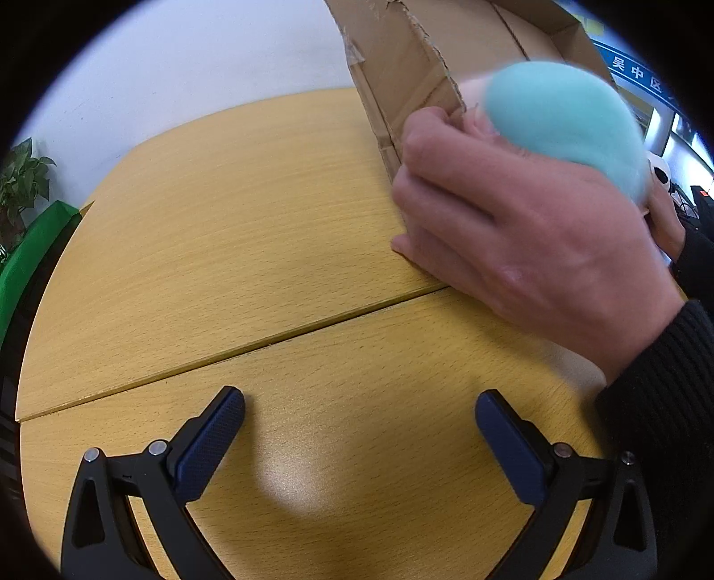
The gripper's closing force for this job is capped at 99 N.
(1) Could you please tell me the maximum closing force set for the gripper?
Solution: The maximum closing force is 99 N.
(2) Report the depth difference of the spot at (366, 255) with respect to the spot at (395, 462). I need it in cm. Digits only.
Solution: 7.0
(3) Which one's nearer, the spot at (333, 391) or the spot at (277, 482)?
Solution: spot at (277, 482)
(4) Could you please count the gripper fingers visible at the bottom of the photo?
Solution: There are two gripper fingers visible.
(5) depth of the spot at (273, 392)
I need it in cm. Digits only.
Solution: 11.7
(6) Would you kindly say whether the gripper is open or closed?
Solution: It is open
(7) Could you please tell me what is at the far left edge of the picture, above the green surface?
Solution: A leafy green plant
(8) what is distance of the point seen at (214, 214) to the camera
I need it in cm. Digits only.
Solution: 20.4
